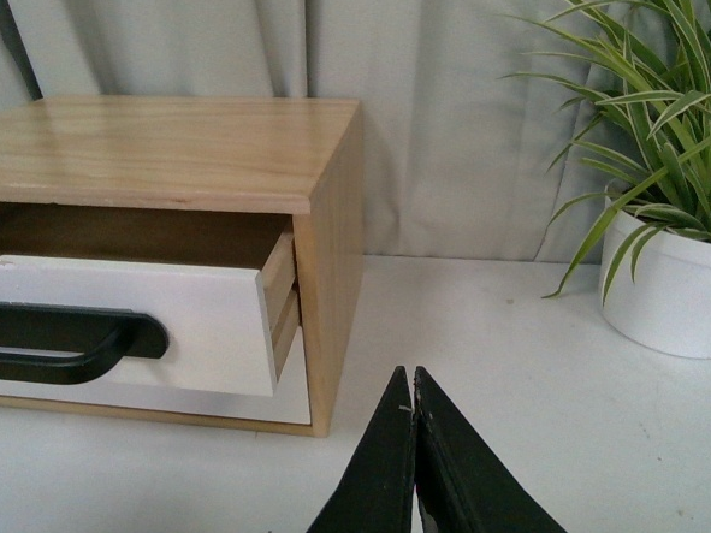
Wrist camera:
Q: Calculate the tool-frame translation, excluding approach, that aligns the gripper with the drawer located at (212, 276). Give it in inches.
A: It's 3.1 inches left and 1.8 inches down in the gripper's frame.
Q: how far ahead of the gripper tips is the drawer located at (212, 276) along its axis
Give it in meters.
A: Estimated 0.119 meters.
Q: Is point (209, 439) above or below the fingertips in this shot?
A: Point (209, 439) appears below the fingertips in the shot.
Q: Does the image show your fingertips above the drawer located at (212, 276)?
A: No.
